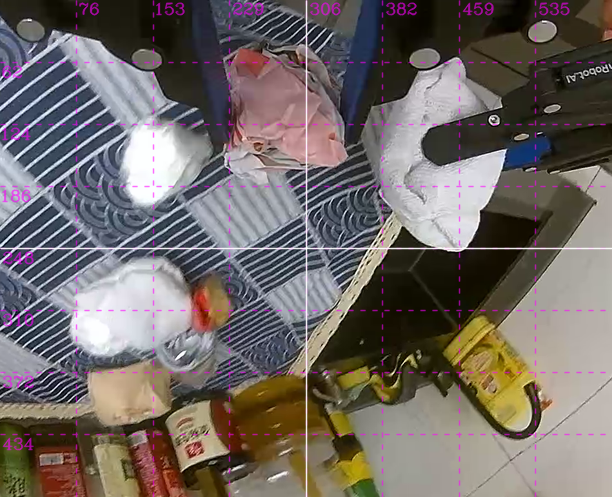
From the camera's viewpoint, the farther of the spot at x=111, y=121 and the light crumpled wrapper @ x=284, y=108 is the spot at x=111, y=121.
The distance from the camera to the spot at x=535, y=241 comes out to 68.1 cm.
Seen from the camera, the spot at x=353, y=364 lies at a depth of 64.5 cm.
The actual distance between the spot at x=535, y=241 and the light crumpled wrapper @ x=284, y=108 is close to 72.2 cm.
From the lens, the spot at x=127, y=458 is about 40.1 cm away.
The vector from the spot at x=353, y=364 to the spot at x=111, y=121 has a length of 54.7 cm.
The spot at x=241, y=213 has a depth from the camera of 31.6 cm.
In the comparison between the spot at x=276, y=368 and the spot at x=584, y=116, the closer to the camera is the spot at x=584, y=116.
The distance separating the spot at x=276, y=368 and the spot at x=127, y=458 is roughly 23.4 cm.
